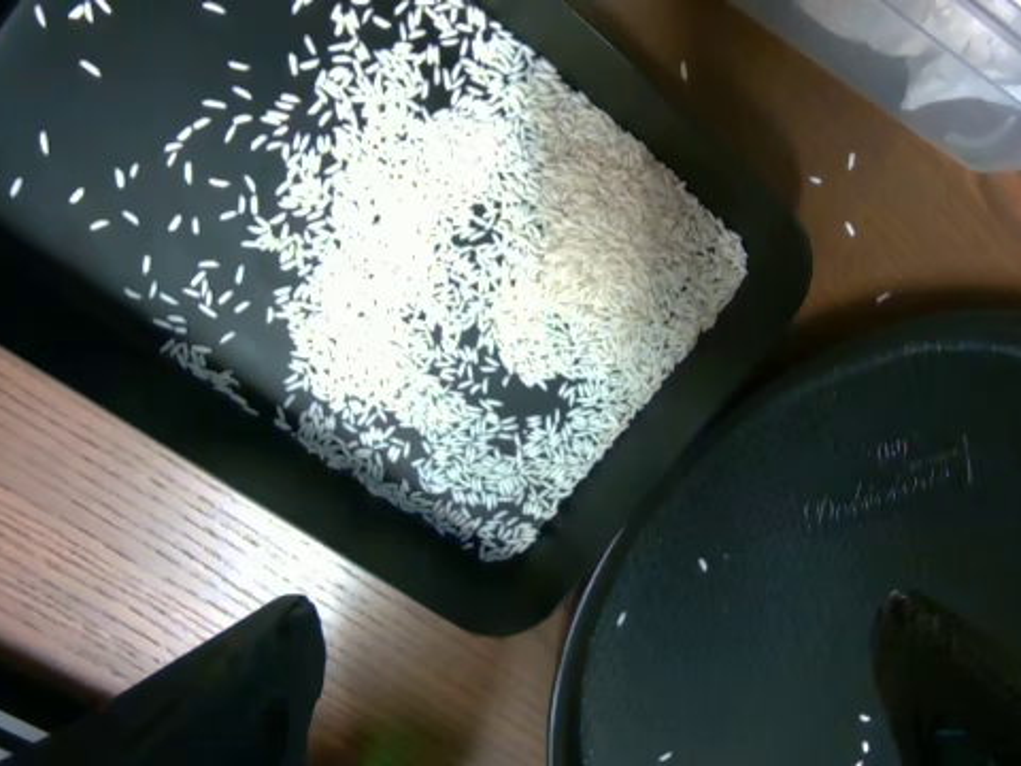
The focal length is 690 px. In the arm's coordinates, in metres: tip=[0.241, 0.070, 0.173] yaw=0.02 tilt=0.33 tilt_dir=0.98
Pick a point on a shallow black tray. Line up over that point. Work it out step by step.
Shallow black tray: pixel (43, 88)
Spot straight below the gripper: (512, 383)
Offset right in the image ≈ -0.153 m
Offset up in the image ≈ 0.103 m
Image right, in the arm's axes = (cos(yaw), sin(yaw)) = (cos(0.02), sin(0.02)) = (1.000, 0.020)
Image up, in the arm's axes = (-sin(yaw), cos(yaw)) = (-0.020, 1.000)
Move = offset right × image right + offset up × image up = -0.153 × (1.000, 0.020) + 0.103 × (-0.020, 1.000) = (-0.155, 0.100) m
Goal = tip + move = (0.241, 0.070) + (-0.155, 0.100) = (0.086, 0.170) m
Distance to move = √((-0.155)² + 0.100²) = 0.184 m
Lined up already (within 0.02 m)? 0.184 ≥ 0.02, so no
